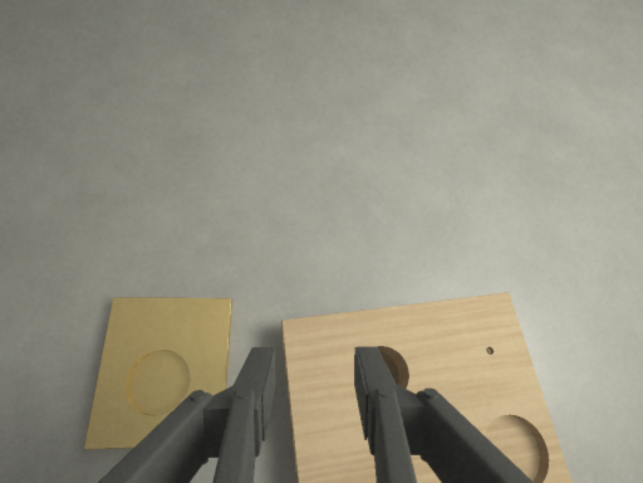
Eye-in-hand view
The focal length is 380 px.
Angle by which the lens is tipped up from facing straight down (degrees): 23
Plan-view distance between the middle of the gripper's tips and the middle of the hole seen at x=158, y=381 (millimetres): 94
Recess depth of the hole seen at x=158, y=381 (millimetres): 5
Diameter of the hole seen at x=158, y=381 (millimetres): 41
